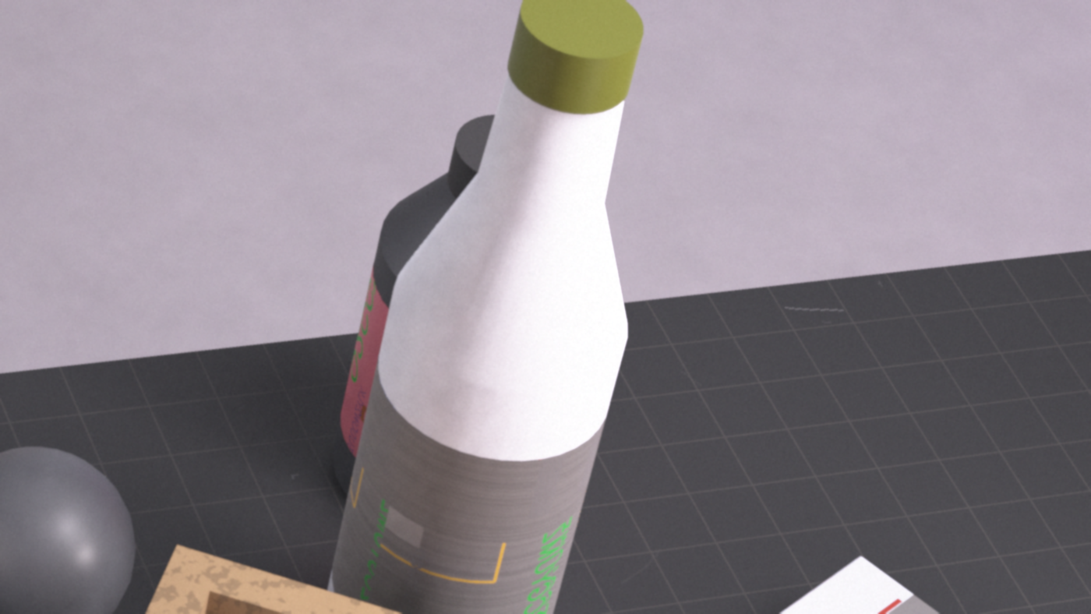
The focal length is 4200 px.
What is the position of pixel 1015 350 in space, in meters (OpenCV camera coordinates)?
(0.146, 0.013, 1.308)

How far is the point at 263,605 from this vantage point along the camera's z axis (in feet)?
3.45

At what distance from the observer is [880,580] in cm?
117.4

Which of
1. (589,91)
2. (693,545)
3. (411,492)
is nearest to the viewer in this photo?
(589,91)

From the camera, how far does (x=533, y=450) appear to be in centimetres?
105.1

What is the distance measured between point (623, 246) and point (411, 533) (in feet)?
4.81

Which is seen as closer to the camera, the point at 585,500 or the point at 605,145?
the point at 605,145

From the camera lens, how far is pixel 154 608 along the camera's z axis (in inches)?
41.12

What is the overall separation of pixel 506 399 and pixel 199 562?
91 mm

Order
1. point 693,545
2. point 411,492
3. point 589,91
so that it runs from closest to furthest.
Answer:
1. point 589,91
2. point 411,492
3. point 693,545

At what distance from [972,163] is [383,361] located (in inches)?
64.39

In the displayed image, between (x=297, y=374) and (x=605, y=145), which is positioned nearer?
(x=605, y=145)

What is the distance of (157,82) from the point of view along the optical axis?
2568mm

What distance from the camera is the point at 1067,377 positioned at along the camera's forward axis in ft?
4.27

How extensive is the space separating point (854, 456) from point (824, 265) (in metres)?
1.31

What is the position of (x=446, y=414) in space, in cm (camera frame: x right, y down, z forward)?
(-2.4, 2.7, 104.5)

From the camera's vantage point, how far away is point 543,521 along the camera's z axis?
1071 mm

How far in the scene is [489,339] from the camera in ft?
3.38

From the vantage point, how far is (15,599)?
1.10 meters

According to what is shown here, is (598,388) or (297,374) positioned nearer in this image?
(598,388)

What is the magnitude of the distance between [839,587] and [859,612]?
1.1 centimetres

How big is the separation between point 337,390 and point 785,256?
1339 mm

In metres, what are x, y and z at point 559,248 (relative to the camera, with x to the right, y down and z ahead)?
(0.004, -0.014, 1.024)
